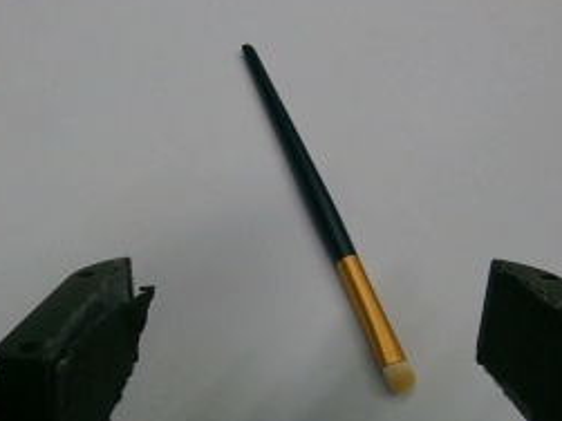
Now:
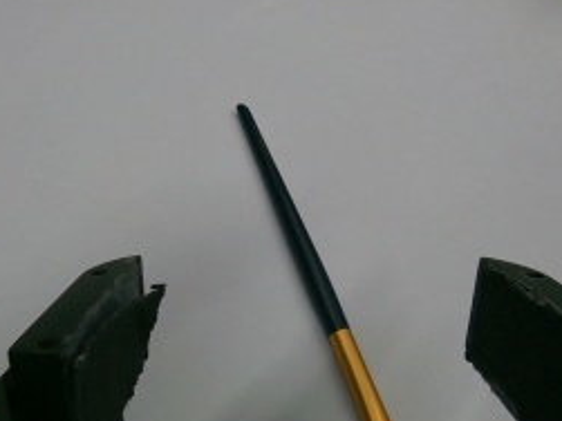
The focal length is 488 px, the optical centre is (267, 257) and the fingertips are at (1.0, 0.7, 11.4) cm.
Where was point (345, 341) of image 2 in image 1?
[353, 266]
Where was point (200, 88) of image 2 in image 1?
[206, 32]
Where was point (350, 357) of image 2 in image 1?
[358, 282]
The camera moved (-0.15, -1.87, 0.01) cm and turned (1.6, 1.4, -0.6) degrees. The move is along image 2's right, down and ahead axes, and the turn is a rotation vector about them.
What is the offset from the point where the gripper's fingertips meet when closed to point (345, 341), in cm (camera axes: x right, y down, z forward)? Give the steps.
Same point in image 1: (353, 266)
Lens distortion: small
With the camera's turn undone = (353, 266) rotated by (-1.6, -1.4, 0.6) degrees = (341, 280)
Disparity in y = 280 - 341 = -61 px
Pixels from centre = 280 - 257 = 23 px
Depth = (focal length × move down - pixels from centre × move ahead) / disparity = (488 × (-1.87) - 23 × 0.01) / (-61) = (-912.56 - 0.23) / (-61) = -912.79 / (-61) = 15.0 cm
Right of the camera = (x - centre x) × depth / focal length = (345 - 267) × 15.0 / 488 = 2.4 cm
Down from the camera = (y - centre y) × depth / focal length = (341 - 257) × 15.0 / 488 = 2.6 cm
Offset = (right, down, depth) - fingertips = (2.4, 2.6, 15.0) - (1.0, 0.7, 11.4) = (1.4, 1.9, 3.6) cm
Would the fingertips close on that exact spot? no
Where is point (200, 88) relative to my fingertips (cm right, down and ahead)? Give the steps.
Same point in image 1: (206, 32)
Lens distortion: small
With the camera's turn undone = (206, 32) rotated by (-1.6, -1.4, 0.6) degrees = (197, 47)
Disparity in y = 47 - 88 = -41 px
Pixels from centre = 47 - 257 = -210 px
Depth = (focal length × move down - pixels from centre × move ahead) / disparity = (488 × (-1.87) - (-210) × 0.01) / (-41) = (-912.56 - (-2.1)) / (-41) = -910.46 / (-41) = 22.2 cm
Right of the camera = (x - centre x) × depth / focal length = (200 - 267) × 22.2 / 488 = -3.0 cm
Down from the camera = (y - centre y) × depth / focal length = (88 - 257) × 22.2 / 488 = -7.7 cm
Offset = (right, down, depth) - fingertips = (-3.0, -7.7, 22.2) - (1.0, 0.7, 11.4) = (-4.0, -8.4, 10.8) cm
Would the fingertips close on that exact spot? no
